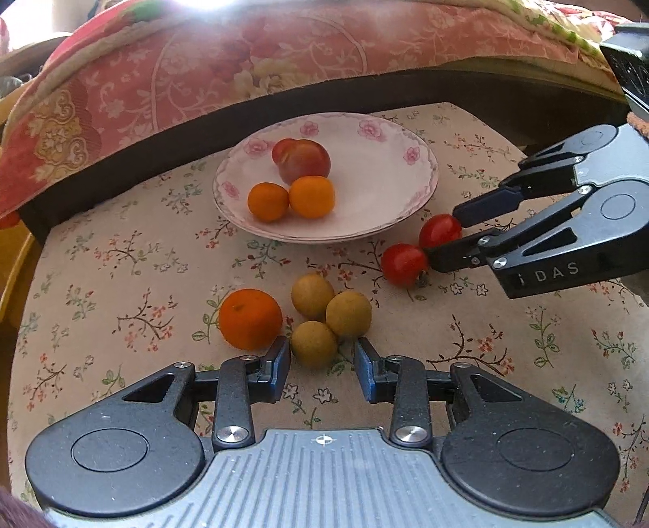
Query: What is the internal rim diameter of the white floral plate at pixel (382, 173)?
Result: Approximately 0.173 m
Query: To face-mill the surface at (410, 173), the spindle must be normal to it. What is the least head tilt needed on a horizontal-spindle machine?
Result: Approximately 49°
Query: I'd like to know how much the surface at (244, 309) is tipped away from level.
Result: Approximately 11°
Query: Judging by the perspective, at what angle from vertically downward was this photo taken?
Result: Approximately 38°
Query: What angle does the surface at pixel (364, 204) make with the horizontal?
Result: Approximately 3°
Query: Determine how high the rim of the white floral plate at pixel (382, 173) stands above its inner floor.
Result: Approximately 0.028 m
